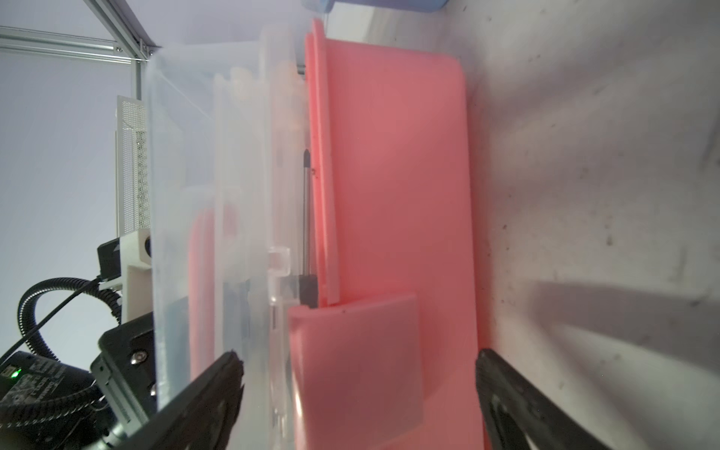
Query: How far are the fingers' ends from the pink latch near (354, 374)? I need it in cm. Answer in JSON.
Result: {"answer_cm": 0.6}
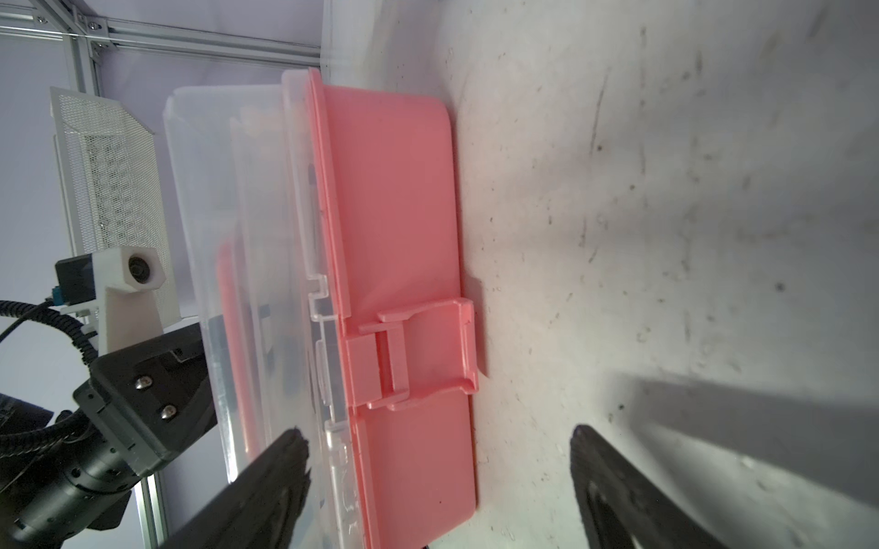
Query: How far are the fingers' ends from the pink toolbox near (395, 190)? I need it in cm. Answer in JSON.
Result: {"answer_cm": 10.5}
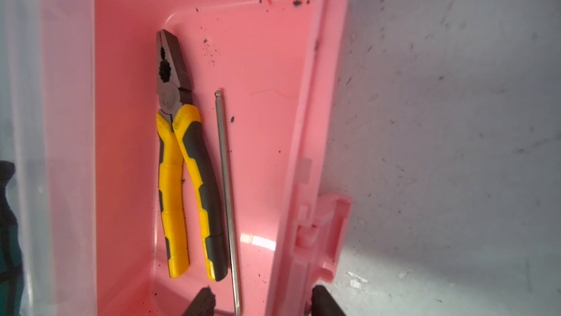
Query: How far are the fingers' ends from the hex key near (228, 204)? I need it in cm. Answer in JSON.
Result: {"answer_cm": 7.1}
